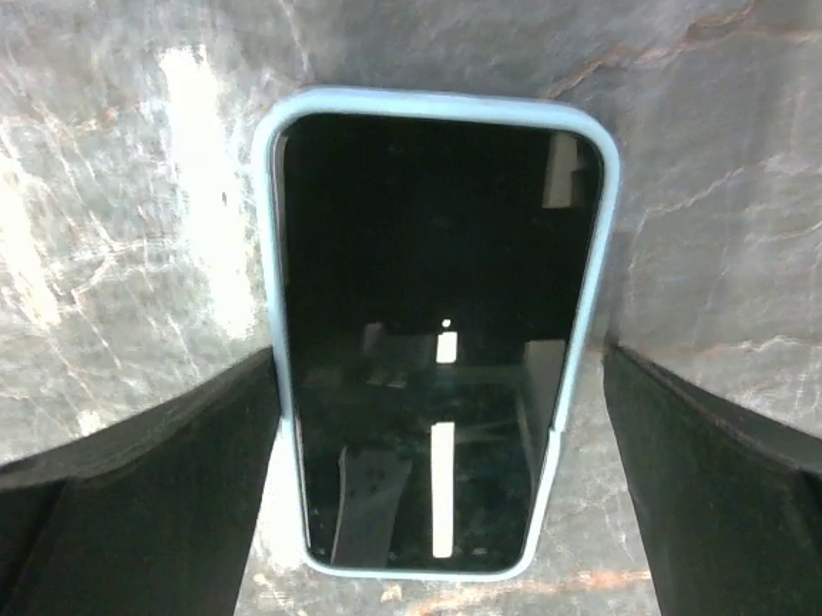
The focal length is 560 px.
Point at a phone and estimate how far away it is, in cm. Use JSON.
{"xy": [435, 226], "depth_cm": 12.7}
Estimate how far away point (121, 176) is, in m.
0.128
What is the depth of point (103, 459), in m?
0.079
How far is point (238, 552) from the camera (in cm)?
11.7
